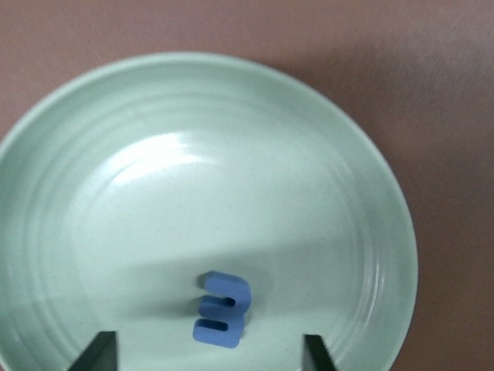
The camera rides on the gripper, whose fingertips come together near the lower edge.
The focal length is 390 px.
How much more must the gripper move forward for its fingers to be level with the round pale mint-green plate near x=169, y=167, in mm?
~25mm
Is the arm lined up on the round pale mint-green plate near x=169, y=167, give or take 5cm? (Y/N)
N
